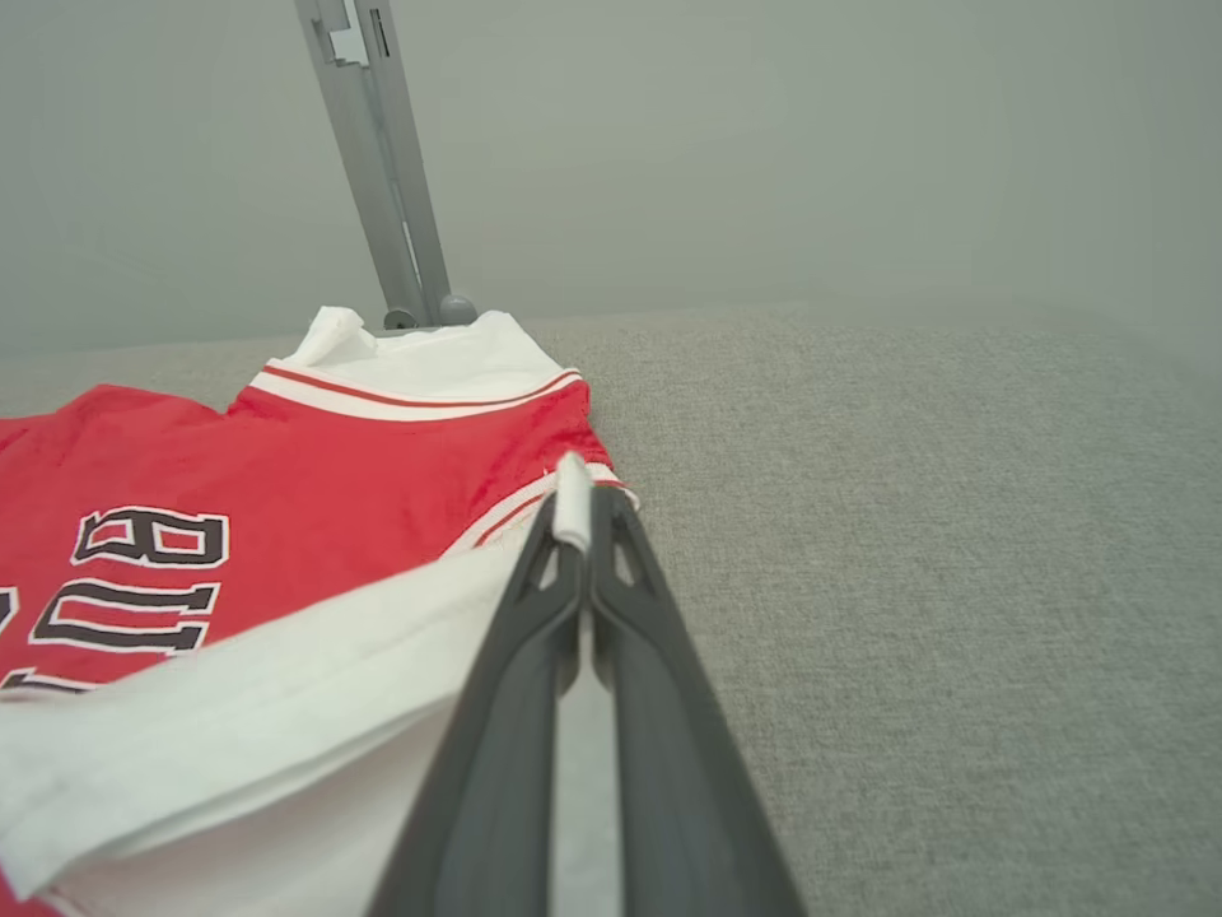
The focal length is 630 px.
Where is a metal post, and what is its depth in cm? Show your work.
Location: (381, 154)
Edges: (345, 172), (421, 150)
Apparent size = √((421 − 345)² + (172 − 150)²) = 79 px
Physical size ≈ 7.0 cm
Distance from the camera = focal length × physical size ÷ apparent size = 630 × 7.0 ÷ 79 = 55.8 cm
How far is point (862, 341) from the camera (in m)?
0.312
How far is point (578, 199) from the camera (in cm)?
56.3
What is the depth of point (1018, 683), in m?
0.171
